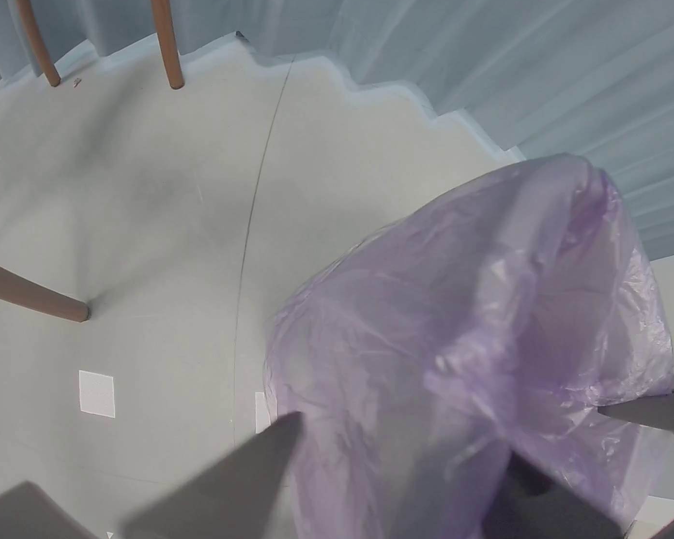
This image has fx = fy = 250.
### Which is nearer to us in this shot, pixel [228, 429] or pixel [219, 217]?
pixel [228, 429]

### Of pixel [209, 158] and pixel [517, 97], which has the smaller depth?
pixel [209, 158]

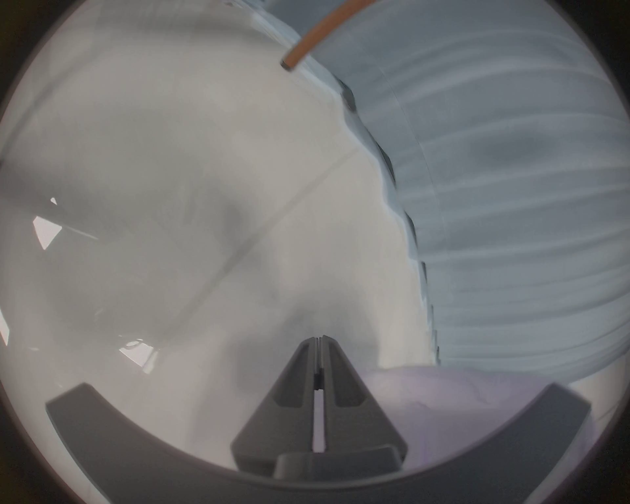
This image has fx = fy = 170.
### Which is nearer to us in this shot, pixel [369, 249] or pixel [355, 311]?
pixel [355, 311]

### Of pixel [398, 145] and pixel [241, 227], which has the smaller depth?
pixel [241, 227]

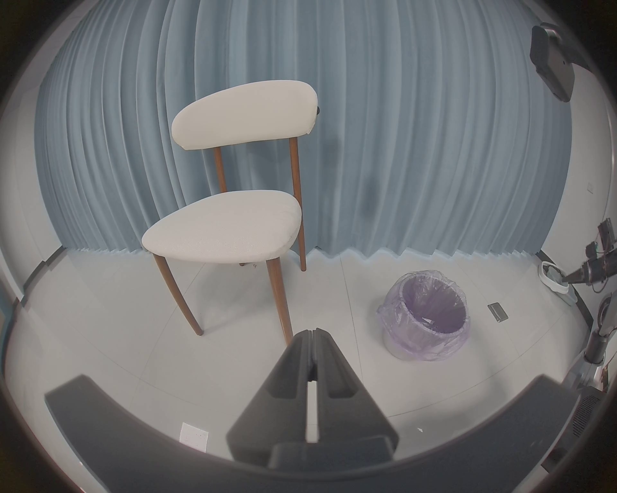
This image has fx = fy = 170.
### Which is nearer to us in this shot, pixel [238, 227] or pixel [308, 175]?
pixel [238, 227]

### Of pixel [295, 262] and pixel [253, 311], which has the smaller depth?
pixel [253, 311]

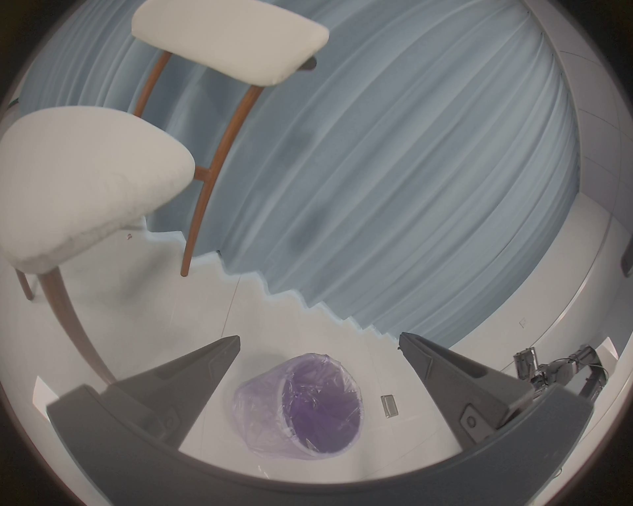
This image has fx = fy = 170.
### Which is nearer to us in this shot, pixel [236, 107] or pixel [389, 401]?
pixel [236, 107]

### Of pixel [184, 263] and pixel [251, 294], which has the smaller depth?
pixel [184, 263]

